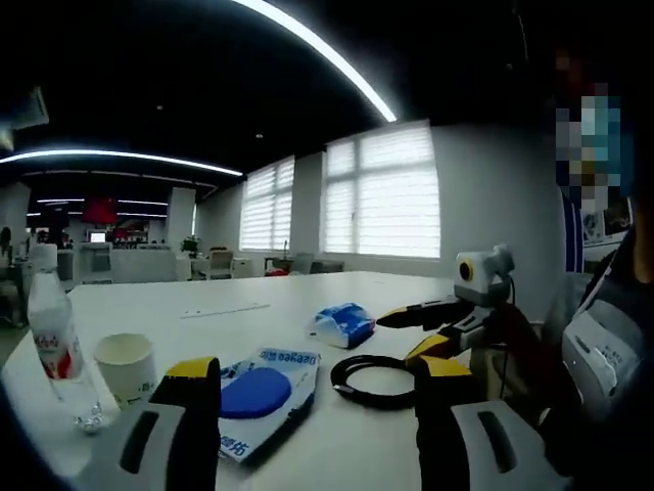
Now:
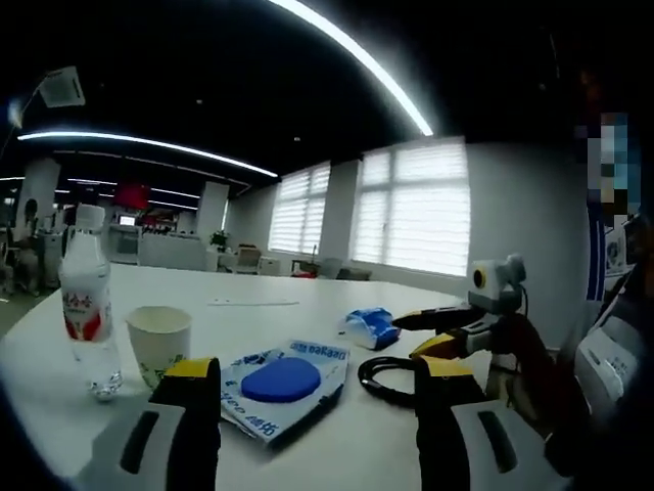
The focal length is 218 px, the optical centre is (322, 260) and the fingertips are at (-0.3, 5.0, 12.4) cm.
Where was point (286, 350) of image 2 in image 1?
[256, 360]
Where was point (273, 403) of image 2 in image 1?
[243, 420]
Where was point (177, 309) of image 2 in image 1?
[139, 335]
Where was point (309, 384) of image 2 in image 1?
[278, 395]
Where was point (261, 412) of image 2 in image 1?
[232, 431]
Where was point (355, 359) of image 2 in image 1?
[326, 362]
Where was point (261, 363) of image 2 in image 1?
[231, 377]
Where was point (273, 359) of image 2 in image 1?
[243, 371]
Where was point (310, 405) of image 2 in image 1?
[279, 420]
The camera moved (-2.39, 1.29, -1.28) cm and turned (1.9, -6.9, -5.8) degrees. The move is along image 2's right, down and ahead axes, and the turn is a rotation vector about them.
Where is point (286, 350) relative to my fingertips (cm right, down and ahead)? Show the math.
In image 1: (256, 360)
Lens distortion: too large to triangulate
Depth ~ 30.7 cm
Right of the camera ~ -5.4 cm
Down from the camera ~ 13.6 cm
Offset = (right, down, depth) - fingertips = (-5.4, 13.6, 30.7) - (-0.3, 5.0, 12.4) = (-5.1, 8.6, 18.3) cm
Between the fingers? no
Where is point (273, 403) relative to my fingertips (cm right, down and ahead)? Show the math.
In image 1: (243, 420)
Lens distortion: too large to triangulate
Depth ~ 17.9 cm
Right of the camera ~ -4.9 cm
Down from the camera ~ 14.3 cm
Offset = (right, down, depth) - fingertips = (-4.9, 14.3, 17.9) - (-0.3, 5.0, 12.4) = (-4.6, 9.3, 5.5) cm
Between the fingers? no
